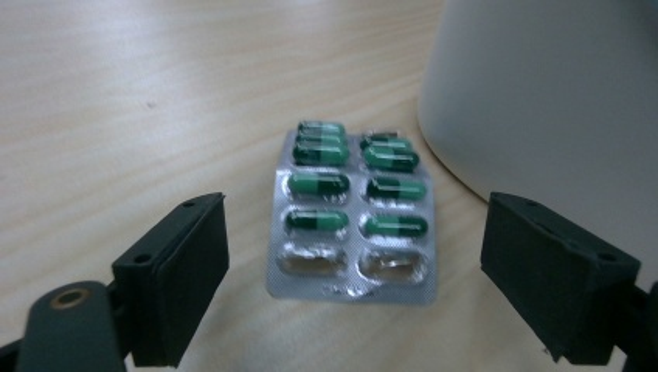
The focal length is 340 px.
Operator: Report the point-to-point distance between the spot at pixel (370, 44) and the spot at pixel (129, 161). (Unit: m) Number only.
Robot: 0.155
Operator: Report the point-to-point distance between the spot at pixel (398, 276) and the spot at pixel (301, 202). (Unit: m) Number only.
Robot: 0.042
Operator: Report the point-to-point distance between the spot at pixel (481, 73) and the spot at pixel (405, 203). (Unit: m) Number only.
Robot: 0.052
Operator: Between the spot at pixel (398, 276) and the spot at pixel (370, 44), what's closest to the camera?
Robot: spot at pixel (398, 276)
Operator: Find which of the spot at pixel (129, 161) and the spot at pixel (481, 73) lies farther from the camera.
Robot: spot at pixel (129, 161)
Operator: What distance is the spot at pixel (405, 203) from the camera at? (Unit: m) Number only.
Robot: 0.119
